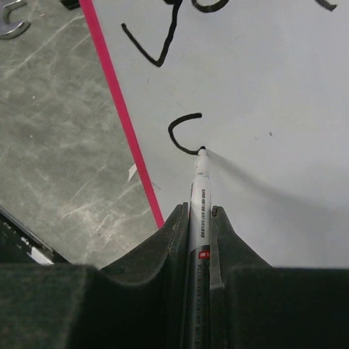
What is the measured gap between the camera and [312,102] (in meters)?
0.16

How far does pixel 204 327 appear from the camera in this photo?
0.288ft

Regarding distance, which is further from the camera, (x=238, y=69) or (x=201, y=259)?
(x=238, y=69)

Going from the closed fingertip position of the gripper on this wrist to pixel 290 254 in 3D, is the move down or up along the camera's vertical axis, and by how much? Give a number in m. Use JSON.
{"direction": "down", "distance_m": 0.036}

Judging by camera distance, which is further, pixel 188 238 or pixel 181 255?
pixel 188 238

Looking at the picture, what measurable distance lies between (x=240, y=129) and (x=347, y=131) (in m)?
0.06

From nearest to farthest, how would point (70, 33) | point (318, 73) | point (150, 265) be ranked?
point (150, 265), point (318, 73), point (70, 33)

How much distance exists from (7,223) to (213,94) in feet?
0.95

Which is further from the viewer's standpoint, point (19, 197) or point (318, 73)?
point (19, 197)

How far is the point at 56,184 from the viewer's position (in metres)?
0.35

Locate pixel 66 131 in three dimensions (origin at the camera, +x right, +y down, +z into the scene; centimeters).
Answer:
(-11.5, -4.7, 35.5)

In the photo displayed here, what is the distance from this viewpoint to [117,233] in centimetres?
32.5

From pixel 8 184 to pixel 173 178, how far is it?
24.0cm

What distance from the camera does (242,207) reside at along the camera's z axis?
20.2cm

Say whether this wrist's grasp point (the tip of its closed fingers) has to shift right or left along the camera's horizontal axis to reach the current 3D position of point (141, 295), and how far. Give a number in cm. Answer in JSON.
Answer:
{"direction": "left", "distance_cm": 1.9}

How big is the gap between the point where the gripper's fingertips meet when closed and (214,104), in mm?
63

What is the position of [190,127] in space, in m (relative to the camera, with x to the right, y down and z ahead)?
(0.010, -0.027, 0.185)

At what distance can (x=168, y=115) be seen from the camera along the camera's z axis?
0.602ft

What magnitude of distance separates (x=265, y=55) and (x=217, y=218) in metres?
0.09

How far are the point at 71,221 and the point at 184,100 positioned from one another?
0.22 meters

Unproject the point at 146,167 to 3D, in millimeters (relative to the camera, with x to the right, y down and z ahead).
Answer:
(-17, -5, 207)

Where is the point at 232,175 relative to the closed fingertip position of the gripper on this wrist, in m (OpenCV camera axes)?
(0.024, -0.017, 0.045)

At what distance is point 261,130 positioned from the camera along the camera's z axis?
17.4cm

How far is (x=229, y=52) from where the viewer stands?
0.516 ft

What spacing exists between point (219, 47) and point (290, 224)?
116 millimetres

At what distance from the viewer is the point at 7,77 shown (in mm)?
385

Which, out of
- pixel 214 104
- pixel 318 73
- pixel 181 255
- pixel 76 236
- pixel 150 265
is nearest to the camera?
pixel 150 265
